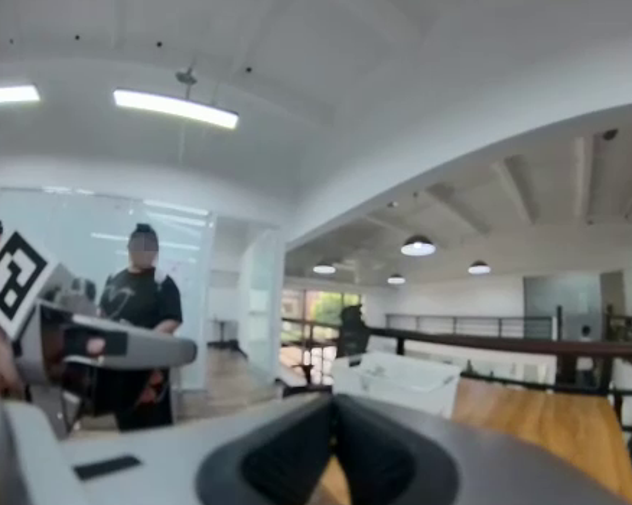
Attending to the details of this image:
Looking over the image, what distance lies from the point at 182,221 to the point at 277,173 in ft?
5.319

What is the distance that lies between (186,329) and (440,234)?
260.66 inches

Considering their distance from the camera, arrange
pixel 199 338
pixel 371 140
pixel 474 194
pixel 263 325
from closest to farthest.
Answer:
pixel 371 140 < pixel 199 338 < pixel 263 325 < pixel 474 194

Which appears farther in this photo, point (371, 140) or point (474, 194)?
point (474, 194)

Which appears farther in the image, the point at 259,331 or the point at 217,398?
the point at 259,331

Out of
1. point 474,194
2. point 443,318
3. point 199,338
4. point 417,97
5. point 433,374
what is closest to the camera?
point 433,374

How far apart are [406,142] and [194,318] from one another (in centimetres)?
301.4

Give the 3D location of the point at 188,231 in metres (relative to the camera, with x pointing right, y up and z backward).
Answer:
(-1.697, 0.319, -2.770)

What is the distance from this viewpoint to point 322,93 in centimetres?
259.5

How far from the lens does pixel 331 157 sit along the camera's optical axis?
8.876 ft

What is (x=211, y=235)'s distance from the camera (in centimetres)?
288.8

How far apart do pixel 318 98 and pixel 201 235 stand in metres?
2.350

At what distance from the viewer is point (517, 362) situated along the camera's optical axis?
3967 millimetres

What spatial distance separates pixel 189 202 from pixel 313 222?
173.7 cm

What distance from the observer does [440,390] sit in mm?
424

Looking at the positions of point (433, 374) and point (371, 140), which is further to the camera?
point (371, 140)

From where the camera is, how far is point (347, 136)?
247.8cm

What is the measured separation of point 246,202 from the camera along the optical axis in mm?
3211

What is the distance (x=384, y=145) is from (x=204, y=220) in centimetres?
240.9

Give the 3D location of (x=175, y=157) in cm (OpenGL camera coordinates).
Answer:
(-201.8, 141.5, -288.1)

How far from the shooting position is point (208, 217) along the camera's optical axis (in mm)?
2930

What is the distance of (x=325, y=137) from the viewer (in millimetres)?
2963

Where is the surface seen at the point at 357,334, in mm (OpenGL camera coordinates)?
(297, -588, -1488)
